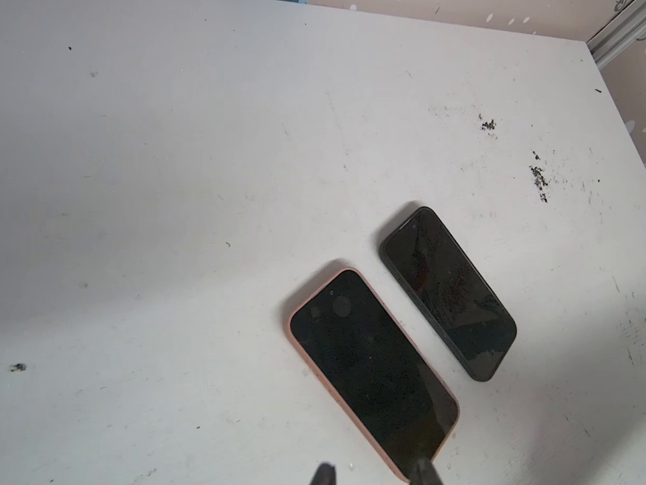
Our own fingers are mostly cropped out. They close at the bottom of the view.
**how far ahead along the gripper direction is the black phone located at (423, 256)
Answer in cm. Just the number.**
23.1

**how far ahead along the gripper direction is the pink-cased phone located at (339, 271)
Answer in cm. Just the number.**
19.9

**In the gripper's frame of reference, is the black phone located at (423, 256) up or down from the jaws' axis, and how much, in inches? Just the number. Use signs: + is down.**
+1.7

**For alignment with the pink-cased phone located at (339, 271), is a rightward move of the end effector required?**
No

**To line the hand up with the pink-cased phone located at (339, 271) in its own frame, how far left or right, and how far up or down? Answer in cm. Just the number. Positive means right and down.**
(-2.5, +4.1)

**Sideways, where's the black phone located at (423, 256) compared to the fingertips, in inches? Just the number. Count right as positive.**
+1.9

